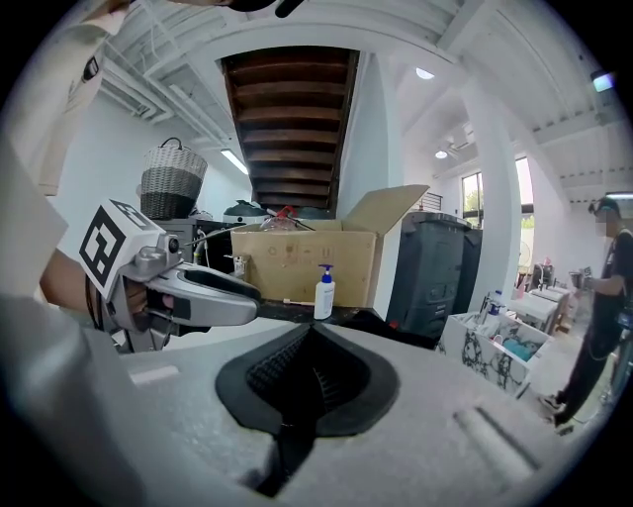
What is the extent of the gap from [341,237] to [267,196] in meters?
2.289

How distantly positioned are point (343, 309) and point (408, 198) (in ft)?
1.509

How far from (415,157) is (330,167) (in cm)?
377.5

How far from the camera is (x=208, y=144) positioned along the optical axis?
202.3 cm

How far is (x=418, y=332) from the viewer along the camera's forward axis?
78.8 centimetres

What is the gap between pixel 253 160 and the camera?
69.56 inches

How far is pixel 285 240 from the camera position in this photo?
48.3 cm

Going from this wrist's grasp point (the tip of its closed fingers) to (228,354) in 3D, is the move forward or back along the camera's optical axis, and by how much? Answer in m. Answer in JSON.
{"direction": "back", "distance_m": 0.054}

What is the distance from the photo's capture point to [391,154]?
0.666 meters

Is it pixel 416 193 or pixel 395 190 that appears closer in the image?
pixel 416 193

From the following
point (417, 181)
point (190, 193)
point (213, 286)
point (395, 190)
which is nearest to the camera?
point (213, 286)

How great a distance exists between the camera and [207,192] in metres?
2.570

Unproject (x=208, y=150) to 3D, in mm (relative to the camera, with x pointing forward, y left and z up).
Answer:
(2209, 2018, 1937)

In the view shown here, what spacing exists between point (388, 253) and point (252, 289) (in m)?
0.692

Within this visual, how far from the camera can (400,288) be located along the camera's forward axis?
89.2 cm

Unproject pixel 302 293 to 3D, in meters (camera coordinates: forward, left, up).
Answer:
(0.521, 0.038, -0.154)

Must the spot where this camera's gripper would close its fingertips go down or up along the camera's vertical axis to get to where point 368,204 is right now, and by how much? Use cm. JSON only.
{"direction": "up", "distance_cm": 30.5}

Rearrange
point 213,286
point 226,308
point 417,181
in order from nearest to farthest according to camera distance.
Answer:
point 226,308, point 213,286, point 417,181

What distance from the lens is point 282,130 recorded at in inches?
58.17

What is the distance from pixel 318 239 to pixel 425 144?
483.1 centimetres

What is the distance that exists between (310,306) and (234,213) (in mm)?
1381

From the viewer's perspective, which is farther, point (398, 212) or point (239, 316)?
point (398, 212)

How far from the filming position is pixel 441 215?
0.696 metres

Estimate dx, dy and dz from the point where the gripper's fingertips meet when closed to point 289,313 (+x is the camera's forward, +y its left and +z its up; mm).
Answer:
(351, 69, -150)

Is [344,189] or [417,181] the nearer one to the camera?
[344,189]

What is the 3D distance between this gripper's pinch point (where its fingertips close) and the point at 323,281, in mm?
340

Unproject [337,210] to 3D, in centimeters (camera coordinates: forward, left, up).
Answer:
(226.7, -38.7, 62.4)
